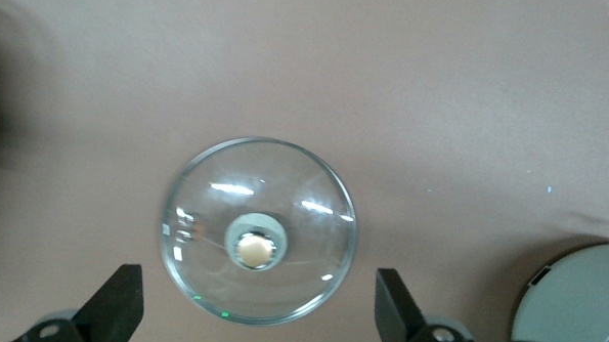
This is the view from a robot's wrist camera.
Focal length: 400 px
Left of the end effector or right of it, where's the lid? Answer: Left.
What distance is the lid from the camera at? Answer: 455 millimeters.
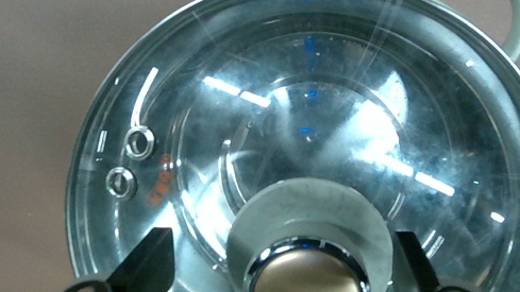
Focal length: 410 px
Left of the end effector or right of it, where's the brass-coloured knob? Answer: Right.
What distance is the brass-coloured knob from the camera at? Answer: 139 millimeters.
